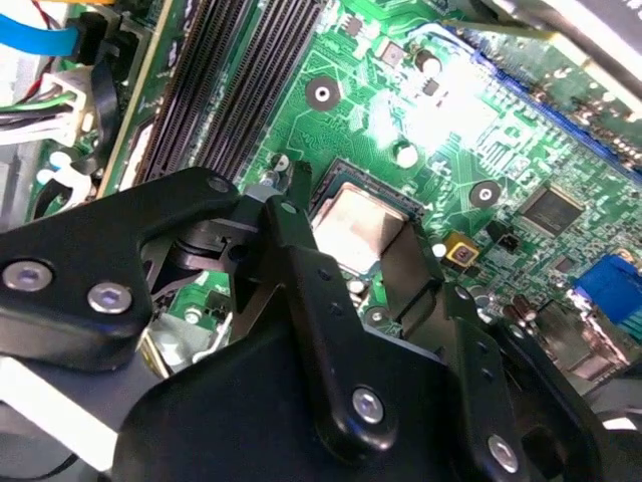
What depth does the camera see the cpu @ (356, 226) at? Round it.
about 6 in
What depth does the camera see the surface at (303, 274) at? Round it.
about 3 in
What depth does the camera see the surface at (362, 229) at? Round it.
about 6 in
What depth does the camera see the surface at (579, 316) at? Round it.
about 7 in
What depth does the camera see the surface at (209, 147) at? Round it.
about 6 in
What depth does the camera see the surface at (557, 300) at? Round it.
about 7 in
